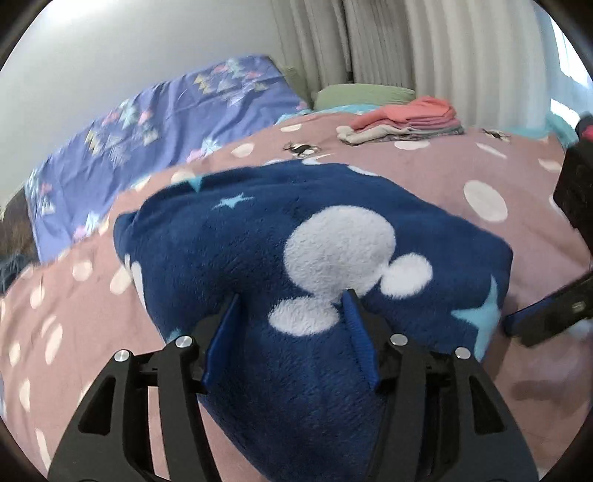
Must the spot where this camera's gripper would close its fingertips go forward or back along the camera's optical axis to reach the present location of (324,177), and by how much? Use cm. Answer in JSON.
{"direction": "forward", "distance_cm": 4.4}

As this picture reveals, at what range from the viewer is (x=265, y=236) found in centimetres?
12.8

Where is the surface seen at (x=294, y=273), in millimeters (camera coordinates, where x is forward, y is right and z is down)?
(117, 0, 16)

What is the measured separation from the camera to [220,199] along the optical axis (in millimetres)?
165

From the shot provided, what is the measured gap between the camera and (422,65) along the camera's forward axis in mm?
704

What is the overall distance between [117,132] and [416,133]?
1.08 meters

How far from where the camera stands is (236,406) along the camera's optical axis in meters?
0.08

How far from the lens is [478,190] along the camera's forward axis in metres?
0.23

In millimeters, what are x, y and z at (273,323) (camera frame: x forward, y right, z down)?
(105, -10, 39)

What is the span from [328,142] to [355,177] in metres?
0.52

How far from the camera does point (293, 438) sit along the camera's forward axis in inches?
2.78

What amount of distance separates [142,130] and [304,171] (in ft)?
3.13

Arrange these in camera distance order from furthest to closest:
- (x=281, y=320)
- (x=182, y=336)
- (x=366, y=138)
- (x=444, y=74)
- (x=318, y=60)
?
(x=318, y=60) > (x=444, y=74) > (x=366, y=138) > (x=281, y=320) > (x=182, y=336)

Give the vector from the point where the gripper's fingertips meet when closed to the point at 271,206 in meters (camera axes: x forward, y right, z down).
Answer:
(0.015, -0.015, -0.057)

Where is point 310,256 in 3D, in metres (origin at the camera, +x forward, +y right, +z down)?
(0.120, 0.008, 0.007)

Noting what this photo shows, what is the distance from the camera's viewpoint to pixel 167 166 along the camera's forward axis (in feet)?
2.64

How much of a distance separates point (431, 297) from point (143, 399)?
0.13 meters

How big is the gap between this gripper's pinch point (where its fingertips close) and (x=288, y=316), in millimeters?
24

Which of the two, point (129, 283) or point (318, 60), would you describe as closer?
point (129, 283)

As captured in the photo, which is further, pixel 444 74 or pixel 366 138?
pixel 444 74

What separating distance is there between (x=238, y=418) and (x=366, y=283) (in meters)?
0.09

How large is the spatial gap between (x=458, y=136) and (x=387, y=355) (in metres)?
0.54

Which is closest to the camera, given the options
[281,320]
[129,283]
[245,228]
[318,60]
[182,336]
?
[182,336]

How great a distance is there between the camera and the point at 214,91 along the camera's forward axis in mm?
875

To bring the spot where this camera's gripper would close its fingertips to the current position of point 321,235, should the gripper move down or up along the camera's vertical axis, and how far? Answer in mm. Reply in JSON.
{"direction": "up", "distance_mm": 38}

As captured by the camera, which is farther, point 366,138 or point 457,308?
point 366,138

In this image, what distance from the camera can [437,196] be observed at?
0.24 meters
